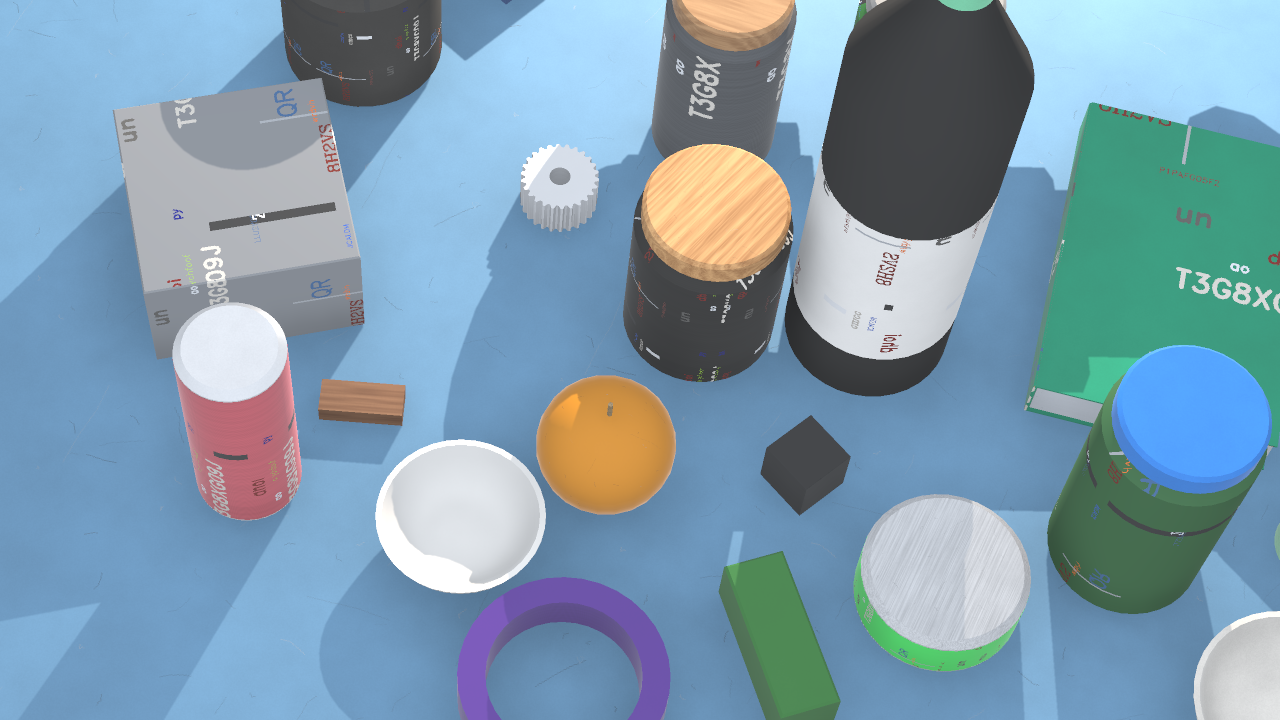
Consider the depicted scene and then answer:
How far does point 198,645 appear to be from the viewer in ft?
4.04

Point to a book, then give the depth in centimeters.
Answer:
(1159, 260), 134.6 centimeters

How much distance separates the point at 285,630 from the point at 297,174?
234 millimetres

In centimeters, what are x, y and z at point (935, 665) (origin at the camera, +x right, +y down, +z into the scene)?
(14.6, 15.1, 123.8)

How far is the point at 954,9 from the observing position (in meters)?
1.08

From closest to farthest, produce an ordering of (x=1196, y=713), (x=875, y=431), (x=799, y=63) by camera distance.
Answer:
(x=1196, y=713), (x=875, y=431), (x=799, y=63)

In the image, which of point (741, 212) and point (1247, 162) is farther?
point (1247, 162)

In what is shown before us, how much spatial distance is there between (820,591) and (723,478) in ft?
0.26

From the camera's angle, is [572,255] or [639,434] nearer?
[639,434]

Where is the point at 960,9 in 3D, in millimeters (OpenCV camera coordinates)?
(138, -151, 1080)

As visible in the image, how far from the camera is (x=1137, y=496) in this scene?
3.826 ft

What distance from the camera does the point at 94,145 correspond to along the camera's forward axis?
136.9 cm

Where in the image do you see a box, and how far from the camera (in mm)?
(241,209), 1275 mm

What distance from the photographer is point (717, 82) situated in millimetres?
1298

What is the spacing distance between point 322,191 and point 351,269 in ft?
0.15

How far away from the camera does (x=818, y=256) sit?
4.088 ft

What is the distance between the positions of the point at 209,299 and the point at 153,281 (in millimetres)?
31

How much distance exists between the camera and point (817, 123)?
1.41m

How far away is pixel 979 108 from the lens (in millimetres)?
1114
